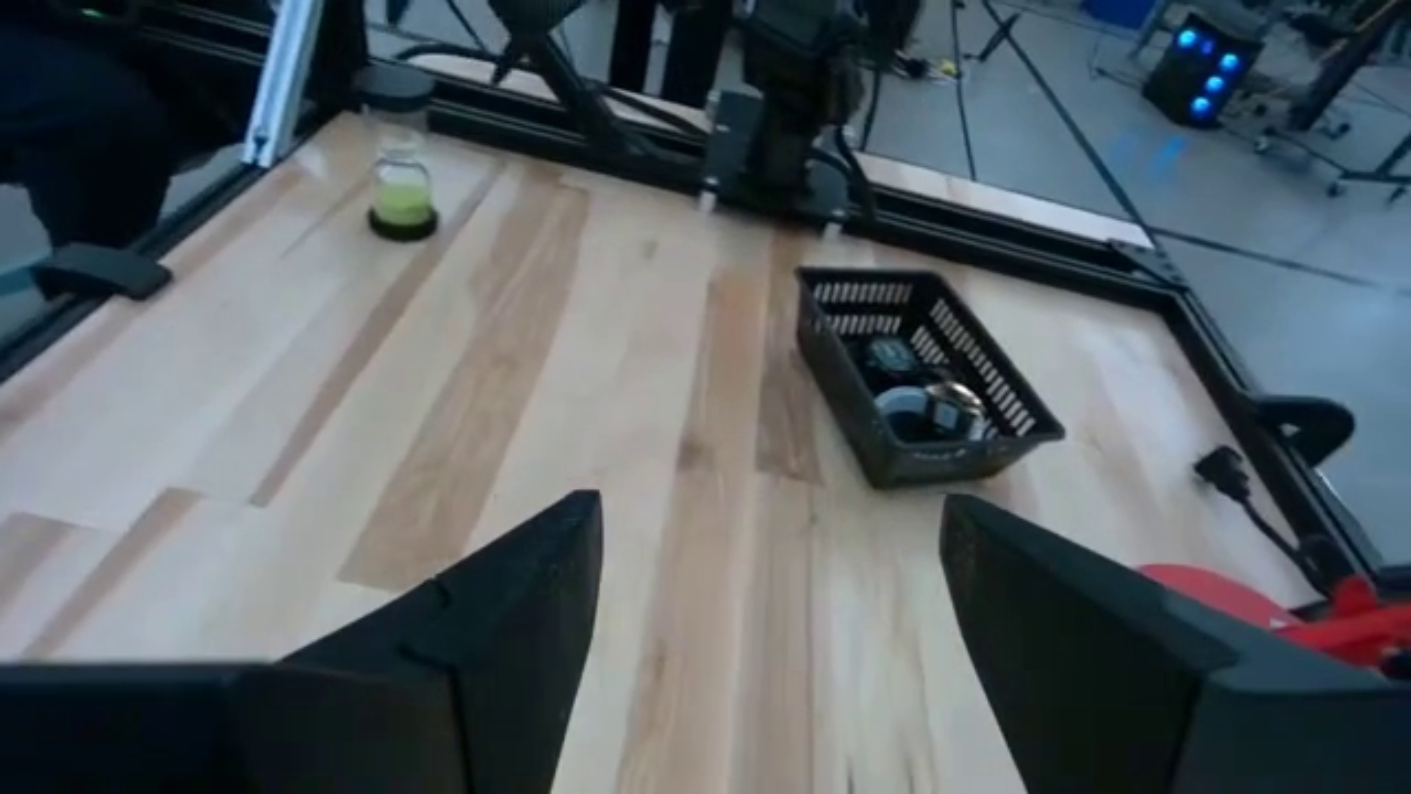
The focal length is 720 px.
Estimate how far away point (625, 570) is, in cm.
33.8
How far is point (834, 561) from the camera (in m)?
0.37
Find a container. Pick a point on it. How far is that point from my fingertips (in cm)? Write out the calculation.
Where the fingertips would meet: pixel (775, 522), depth ≈ 10.9 cm
Container: pixel (860, 305), depth ≈ 48.8 cm
Ahead = object depth - fingertip depth = 48.8 - 10.9 = 37.9 cm
Right of the fingertips ≈ 9.5 cm
Down from the fingertips ≈ -8.3 cm
Straight-line distance = sqrt(ahead^2 + right^2 + down^2) = sqrt(37.9^2 + 9.5^2 + (-8.3)^2) = 39.9 cm
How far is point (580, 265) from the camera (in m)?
0.50
